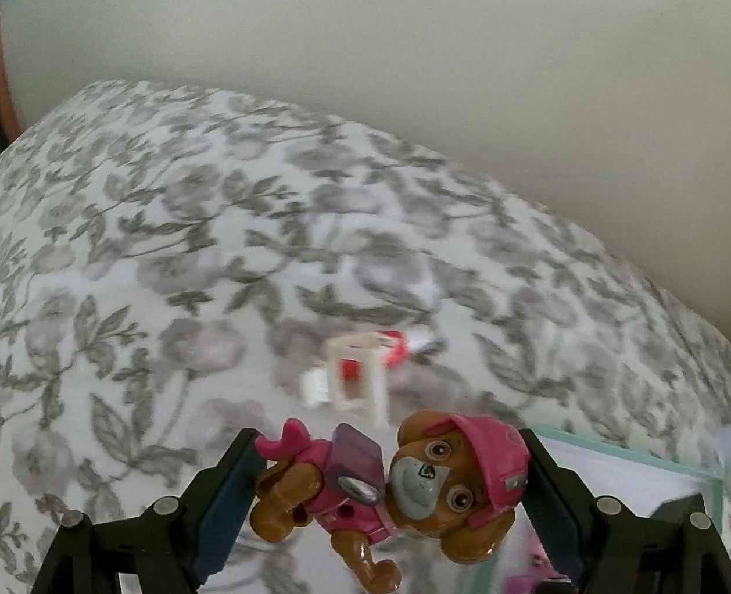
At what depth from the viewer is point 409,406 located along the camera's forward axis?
23.2cm

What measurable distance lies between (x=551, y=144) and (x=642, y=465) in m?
0.36

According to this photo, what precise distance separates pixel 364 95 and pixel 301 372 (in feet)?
1.19

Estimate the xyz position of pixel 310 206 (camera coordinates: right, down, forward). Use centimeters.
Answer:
(-5.1, -8.4, 32.0)

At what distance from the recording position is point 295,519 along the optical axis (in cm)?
8.5

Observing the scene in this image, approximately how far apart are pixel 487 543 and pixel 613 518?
0.118 ft

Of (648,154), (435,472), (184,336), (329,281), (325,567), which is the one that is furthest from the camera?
(648,154)

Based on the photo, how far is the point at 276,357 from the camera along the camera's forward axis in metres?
0.24

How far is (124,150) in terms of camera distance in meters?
0.34

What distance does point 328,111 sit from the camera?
0.44 meters

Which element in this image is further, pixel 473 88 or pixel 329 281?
pixel 473 88

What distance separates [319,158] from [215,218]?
0.430 feet

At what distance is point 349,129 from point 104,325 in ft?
1.11

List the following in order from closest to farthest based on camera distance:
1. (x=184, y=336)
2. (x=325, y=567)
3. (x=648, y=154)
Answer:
1. (x=325, y=567)
2. (x=184, y=336)
3. (x=648, y=154)

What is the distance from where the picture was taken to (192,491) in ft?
0.23

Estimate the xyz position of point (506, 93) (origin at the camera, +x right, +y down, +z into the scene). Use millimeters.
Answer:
(160, -245, 348)

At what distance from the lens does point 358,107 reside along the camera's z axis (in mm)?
424

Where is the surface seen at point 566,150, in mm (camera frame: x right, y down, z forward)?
(241, -187, 362)

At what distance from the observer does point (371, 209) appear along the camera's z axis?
1.080 ft

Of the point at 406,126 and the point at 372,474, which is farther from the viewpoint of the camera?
the point at 406,126

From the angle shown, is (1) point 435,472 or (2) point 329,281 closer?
(1) point 435,472

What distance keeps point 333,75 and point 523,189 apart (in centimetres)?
28.8

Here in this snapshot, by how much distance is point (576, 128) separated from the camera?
338 mm
